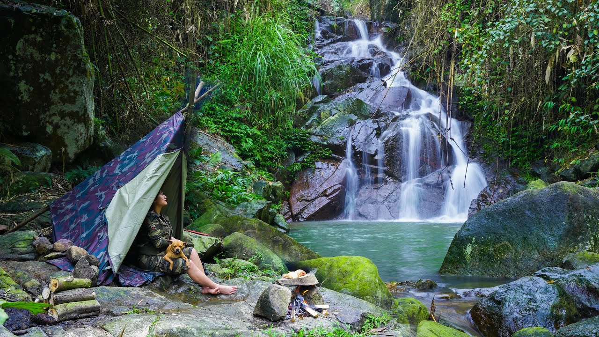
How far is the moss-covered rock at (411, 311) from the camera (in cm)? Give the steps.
Endpoints: (393, 311), (428, 311)
True size ≈ 34.9 cm
Size in the image = 428 − 393 = 35 px
Focal length ≈ 410 px
Distance = focal length × true size / size in the image = 410 × 34.9 / 35 = 408.8 cm
